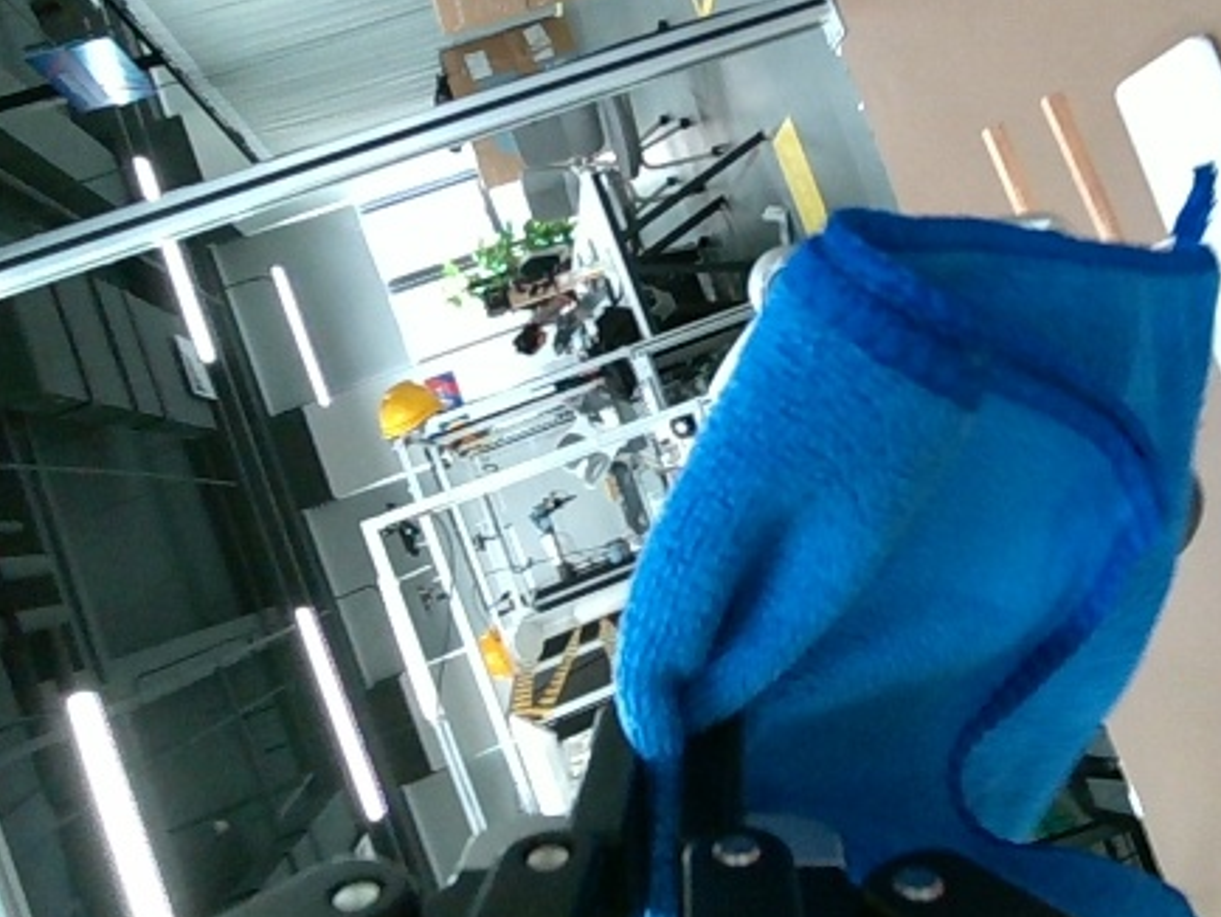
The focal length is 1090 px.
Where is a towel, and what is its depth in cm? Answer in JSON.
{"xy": [907, 563], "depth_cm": 15.4}
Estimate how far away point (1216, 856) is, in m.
0.971
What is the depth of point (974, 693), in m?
0.160
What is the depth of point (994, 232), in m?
0.150
